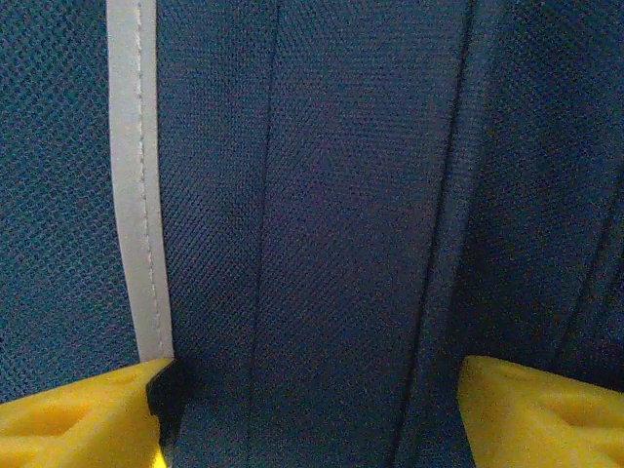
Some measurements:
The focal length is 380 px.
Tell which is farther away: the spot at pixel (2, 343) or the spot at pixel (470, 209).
The spot at pixel (2, 343) is the farther one.
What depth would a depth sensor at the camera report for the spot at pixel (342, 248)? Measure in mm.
Approximately 87 mm.
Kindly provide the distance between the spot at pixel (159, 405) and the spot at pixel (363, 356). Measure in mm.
Somewhere around 47 mm.
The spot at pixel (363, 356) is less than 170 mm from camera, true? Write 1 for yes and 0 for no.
1
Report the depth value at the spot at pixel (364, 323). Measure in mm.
Roughly 90 mm.
